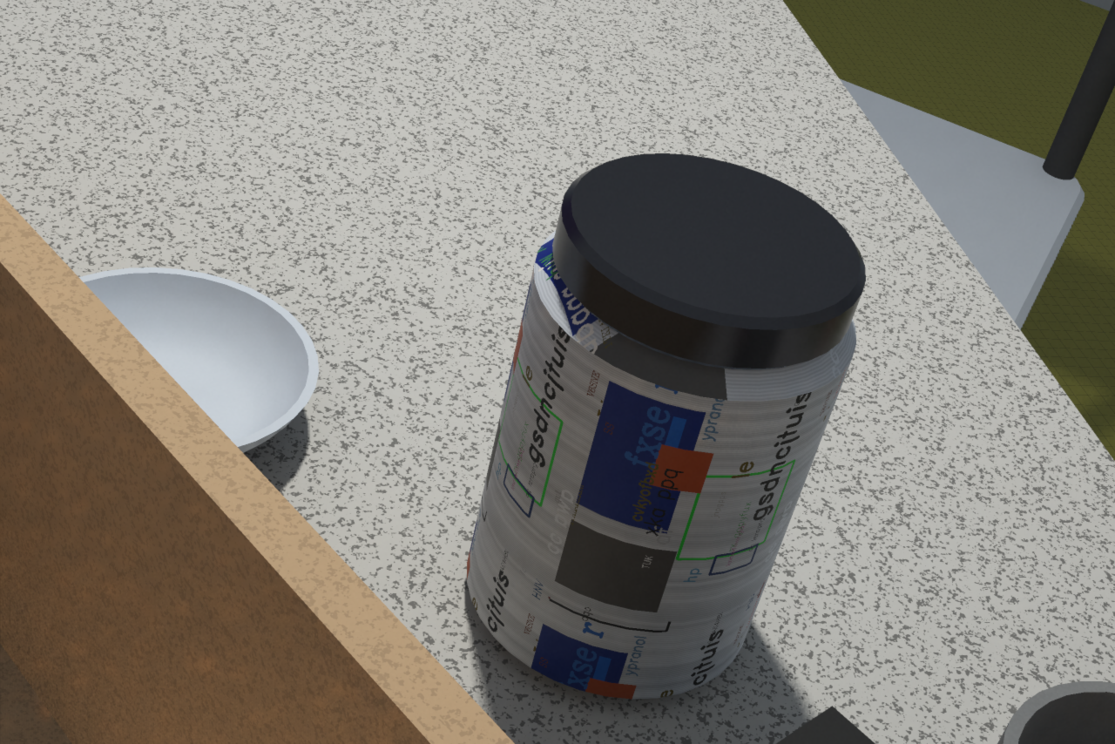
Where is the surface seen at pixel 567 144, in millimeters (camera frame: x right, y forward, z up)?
(4, 678, 97)

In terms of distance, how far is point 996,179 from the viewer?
1.34 m

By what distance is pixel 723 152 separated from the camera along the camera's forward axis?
70.0 centimetres

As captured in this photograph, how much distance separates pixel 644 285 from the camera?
0.36 meters

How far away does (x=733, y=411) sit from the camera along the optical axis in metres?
0.37

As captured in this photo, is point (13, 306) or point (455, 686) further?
point (13, 306)

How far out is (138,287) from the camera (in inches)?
20.00

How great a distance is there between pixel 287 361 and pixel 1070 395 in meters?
1.63

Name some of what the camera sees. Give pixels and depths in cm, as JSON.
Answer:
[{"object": "jar", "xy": [659, 421], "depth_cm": 37.0}]

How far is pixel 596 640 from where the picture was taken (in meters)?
0.41

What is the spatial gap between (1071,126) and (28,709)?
114.7cm

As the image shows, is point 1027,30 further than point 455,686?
Yes

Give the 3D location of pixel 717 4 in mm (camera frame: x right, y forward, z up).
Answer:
(83, 831, 191)

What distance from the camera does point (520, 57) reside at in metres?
0.74

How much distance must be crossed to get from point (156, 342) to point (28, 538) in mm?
151

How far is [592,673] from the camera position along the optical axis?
0.42m

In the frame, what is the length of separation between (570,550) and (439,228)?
23.2 centimetres

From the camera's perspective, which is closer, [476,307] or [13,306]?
[13,306]
